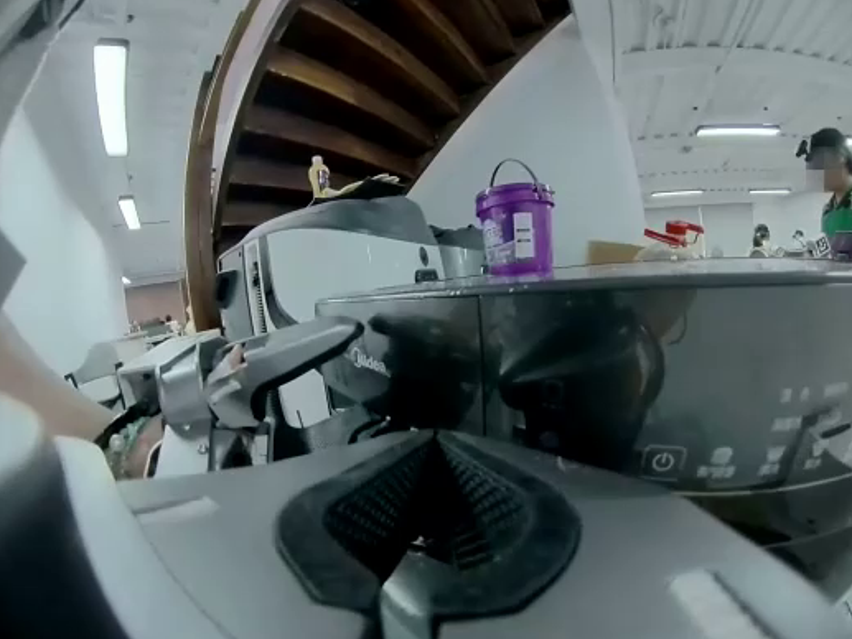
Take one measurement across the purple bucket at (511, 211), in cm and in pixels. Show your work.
Actual span ≈ 13.9 cm
Edge pixels: (478, 217), (549, 217)
Span in pixels = 549 - 478 = 71 px
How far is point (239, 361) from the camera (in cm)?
12.5
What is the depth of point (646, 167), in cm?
308.5
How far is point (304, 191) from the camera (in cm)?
128.8
